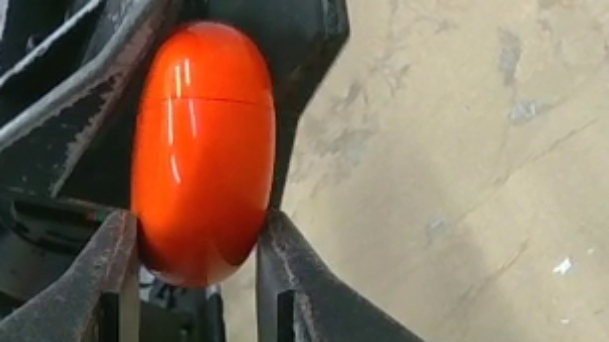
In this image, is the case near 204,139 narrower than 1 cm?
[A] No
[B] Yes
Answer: A
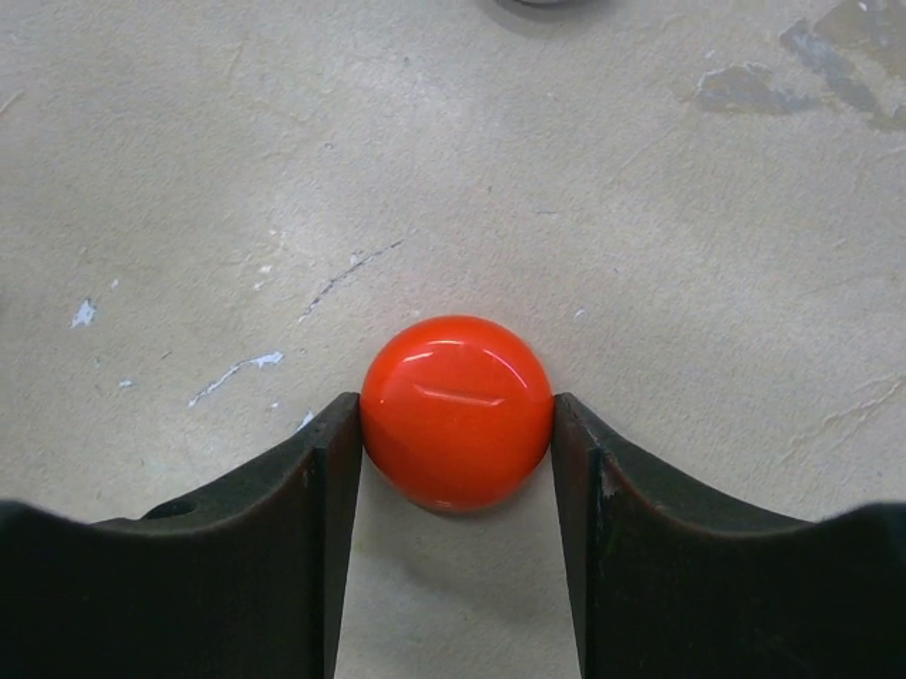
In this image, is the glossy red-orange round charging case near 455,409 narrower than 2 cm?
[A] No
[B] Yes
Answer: A
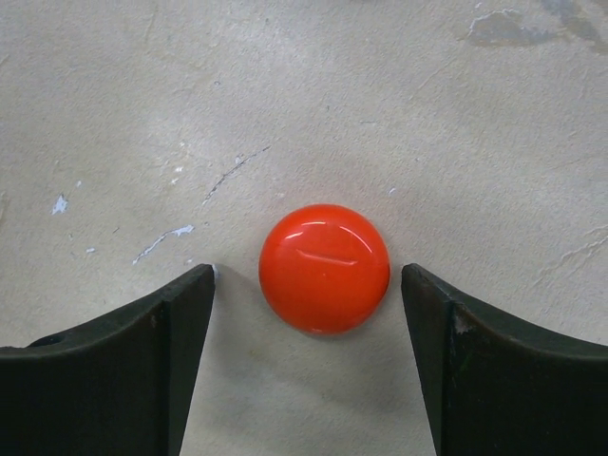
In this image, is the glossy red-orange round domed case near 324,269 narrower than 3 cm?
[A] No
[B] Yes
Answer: A
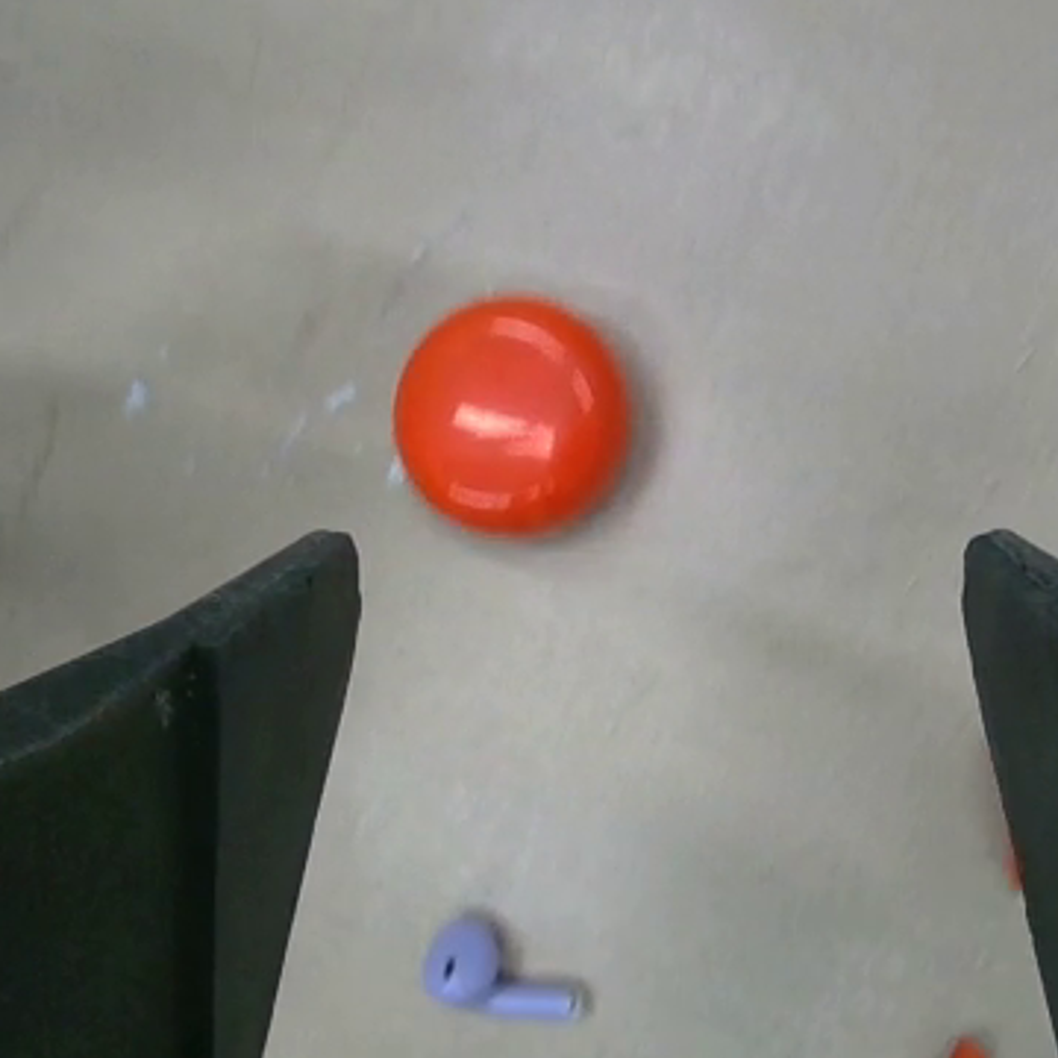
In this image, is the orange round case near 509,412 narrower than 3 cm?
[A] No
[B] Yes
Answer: A
